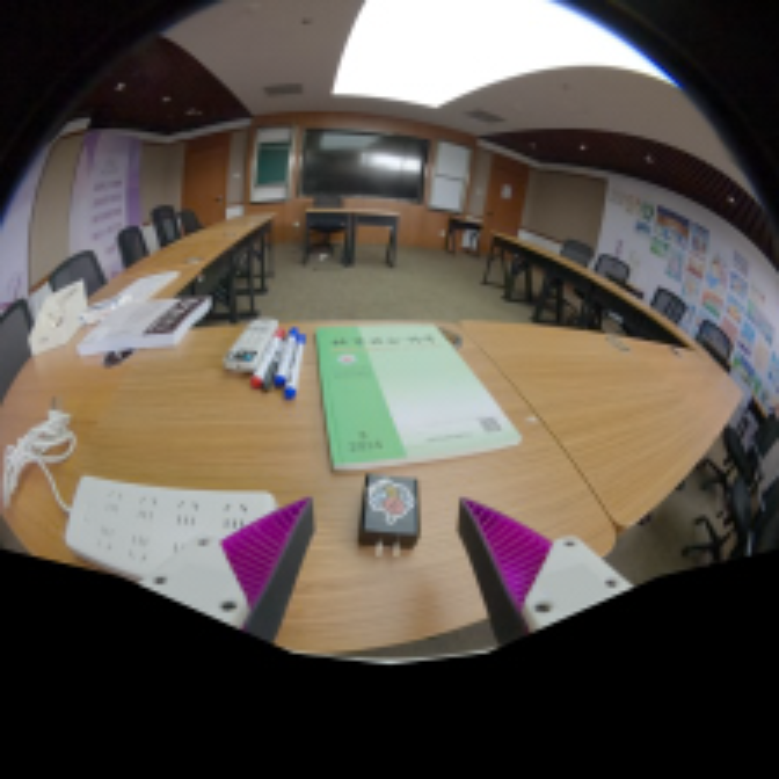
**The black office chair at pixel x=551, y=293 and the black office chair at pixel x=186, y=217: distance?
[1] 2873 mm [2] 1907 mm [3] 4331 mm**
[3]

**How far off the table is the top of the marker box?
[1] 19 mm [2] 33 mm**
[2]

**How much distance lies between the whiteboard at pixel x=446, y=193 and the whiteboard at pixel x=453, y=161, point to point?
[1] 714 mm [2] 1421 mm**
[1]

